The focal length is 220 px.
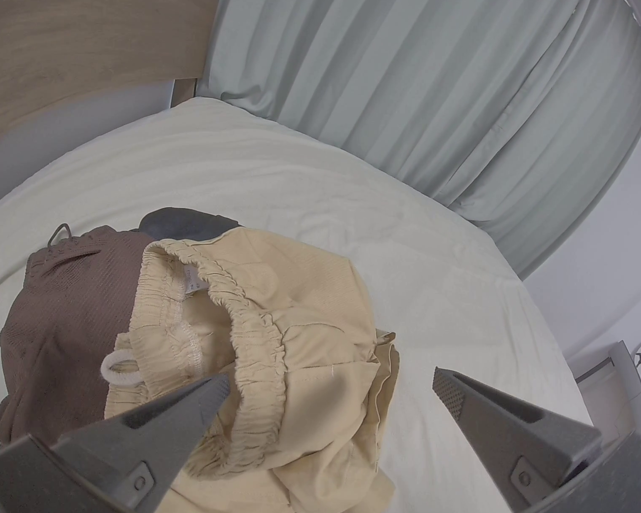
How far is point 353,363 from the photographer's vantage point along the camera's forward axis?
13.5 centimetres

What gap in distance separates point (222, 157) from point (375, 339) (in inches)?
19.39

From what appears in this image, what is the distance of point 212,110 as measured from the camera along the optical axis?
67.4 cm

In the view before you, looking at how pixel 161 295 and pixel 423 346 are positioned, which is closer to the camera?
pixel 161 295

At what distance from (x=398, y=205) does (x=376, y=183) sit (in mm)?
139

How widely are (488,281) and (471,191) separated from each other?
76.8 centimetres

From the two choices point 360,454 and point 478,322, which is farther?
point 478,322

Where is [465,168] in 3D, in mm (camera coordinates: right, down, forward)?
(802, -501, 1031)

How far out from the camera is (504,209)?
1.165 m

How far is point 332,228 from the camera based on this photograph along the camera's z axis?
445 mm

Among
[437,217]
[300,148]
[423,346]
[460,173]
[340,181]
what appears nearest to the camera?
[423,346]

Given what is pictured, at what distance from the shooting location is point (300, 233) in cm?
38.9

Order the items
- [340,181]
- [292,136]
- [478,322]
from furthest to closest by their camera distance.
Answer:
[292,136], [340,181], [478,322]

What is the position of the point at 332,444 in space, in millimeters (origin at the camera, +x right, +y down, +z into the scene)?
(7, 118, 109)

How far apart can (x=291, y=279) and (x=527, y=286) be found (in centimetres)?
234.3

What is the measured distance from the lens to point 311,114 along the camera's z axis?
92.5 cm

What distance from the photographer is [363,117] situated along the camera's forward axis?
935 millimetres

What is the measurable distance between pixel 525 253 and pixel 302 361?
7.052 feet

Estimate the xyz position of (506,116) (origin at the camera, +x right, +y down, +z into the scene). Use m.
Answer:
(0.954, -0.743, 0.792)

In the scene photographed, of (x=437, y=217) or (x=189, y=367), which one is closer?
(x=189, y=367)

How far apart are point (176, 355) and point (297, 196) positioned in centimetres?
41.2

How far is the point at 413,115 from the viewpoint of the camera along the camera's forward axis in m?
0.902

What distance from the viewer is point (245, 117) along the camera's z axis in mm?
762
